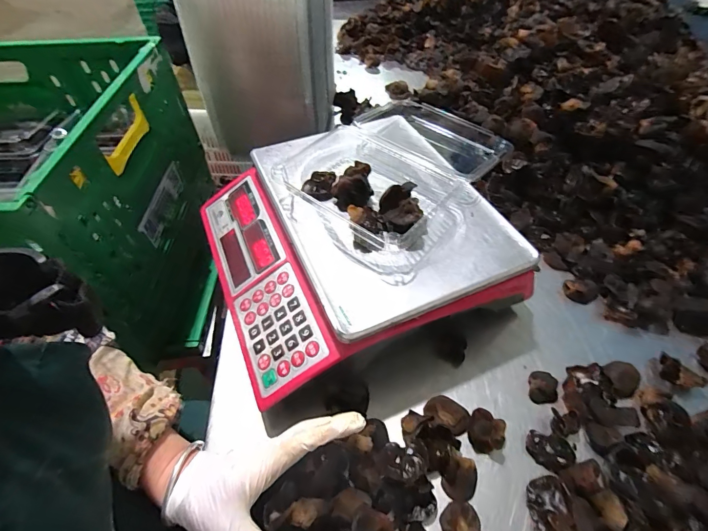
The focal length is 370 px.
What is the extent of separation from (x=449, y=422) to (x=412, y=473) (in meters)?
0.066

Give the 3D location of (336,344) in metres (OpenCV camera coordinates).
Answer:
(-0.016, 0.072, 0.339)

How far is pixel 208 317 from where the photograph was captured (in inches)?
27.84

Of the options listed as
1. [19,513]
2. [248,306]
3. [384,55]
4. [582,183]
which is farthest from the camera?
[384,55]

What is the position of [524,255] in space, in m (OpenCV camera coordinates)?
(0.170, -0.009, 0.371)

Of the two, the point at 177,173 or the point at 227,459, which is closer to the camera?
the point at 227,459

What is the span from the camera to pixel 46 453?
195 millimetres

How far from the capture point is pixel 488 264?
36.6cm

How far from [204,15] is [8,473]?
0.535m

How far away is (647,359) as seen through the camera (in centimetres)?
42.3

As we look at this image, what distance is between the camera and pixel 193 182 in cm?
68.9

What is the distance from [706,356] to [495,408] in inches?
9.80

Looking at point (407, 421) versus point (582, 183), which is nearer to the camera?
point (407, 421)

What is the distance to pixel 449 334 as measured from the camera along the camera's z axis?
424mm

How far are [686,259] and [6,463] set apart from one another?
25.58 inches

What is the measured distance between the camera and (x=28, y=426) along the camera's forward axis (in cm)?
19.2

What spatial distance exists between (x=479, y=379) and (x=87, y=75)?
76.4cm

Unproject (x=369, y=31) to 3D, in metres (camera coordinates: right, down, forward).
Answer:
(0.039, -0.593, 0.945)

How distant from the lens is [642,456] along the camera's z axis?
1.119 ft

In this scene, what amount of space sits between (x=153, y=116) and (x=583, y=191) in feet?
2.087

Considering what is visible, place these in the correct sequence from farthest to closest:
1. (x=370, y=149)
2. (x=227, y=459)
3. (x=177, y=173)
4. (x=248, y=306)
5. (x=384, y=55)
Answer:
1. (x=384, y=55)
2. (x=177, y=173)
3. (x=370, y=149)
4. (x=248, y=306)
5. (x=227, y=459)

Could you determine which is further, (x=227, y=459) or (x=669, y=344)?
(x=669, y=344)

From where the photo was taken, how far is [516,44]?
1.924ft
